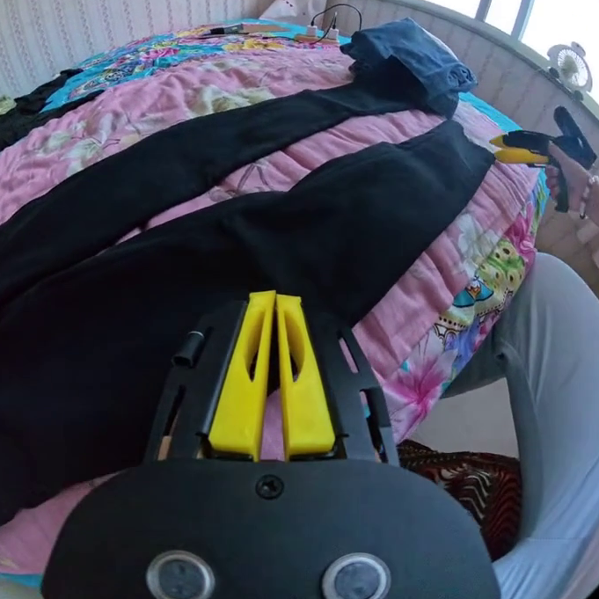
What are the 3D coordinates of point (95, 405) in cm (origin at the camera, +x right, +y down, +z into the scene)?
(-16.1, 8.7, 14.5)

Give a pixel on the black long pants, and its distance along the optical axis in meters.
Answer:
[145, 259], 0.195 meters

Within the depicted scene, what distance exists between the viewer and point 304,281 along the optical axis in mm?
226

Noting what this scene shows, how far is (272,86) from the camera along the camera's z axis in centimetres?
42.7

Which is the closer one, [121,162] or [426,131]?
[121,162]

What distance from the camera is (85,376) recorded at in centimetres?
15.0

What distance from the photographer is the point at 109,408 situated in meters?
0.148

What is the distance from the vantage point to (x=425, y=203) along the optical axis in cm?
29.4

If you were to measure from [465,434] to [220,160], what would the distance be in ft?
4.074

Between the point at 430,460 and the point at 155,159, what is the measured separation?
2.288 ft

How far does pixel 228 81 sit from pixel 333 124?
31.8 cm

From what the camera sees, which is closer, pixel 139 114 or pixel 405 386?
pixel 405 386

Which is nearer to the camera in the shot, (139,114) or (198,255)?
(198,255)

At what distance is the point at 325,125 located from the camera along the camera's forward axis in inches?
13.90

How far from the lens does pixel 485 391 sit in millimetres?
920

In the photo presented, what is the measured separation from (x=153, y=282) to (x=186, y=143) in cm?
24.7

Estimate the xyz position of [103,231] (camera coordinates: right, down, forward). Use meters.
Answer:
(-0.213, -0.073, 0.210)

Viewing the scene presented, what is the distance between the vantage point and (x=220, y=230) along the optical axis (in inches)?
8.68
